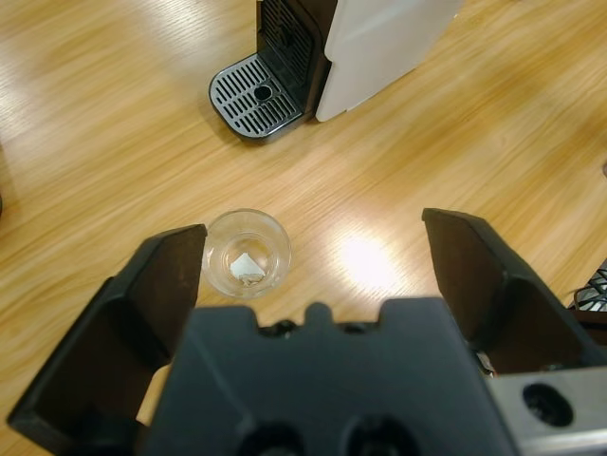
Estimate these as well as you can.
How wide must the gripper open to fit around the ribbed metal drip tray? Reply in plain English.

Just about 73 mm.

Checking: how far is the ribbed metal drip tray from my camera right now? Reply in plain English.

Its depth is about 297 mm.

